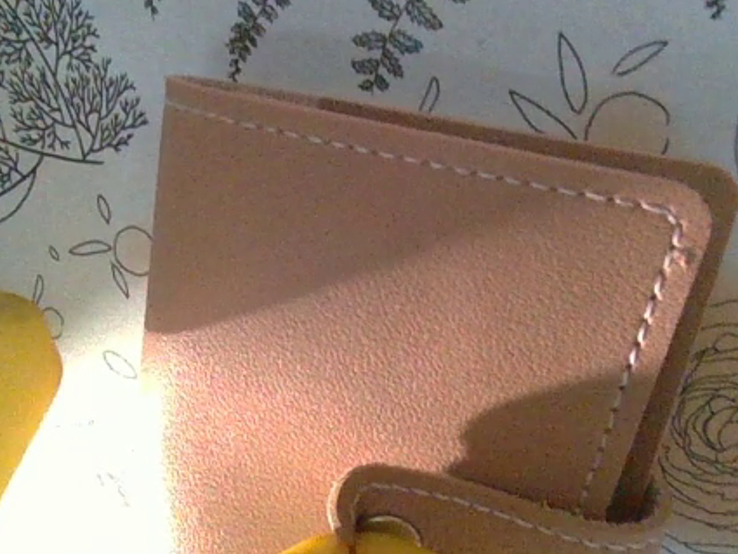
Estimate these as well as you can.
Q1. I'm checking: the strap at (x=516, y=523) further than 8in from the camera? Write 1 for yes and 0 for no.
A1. 0

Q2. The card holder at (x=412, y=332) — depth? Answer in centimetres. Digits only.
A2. 8.6

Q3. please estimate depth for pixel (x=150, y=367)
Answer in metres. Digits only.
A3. 0.105

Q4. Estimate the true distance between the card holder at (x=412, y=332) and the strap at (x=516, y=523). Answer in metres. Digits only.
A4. 0.027

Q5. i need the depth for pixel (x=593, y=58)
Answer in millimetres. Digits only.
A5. 91

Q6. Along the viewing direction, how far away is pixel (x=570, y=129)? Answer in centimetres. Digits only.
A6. 9.3

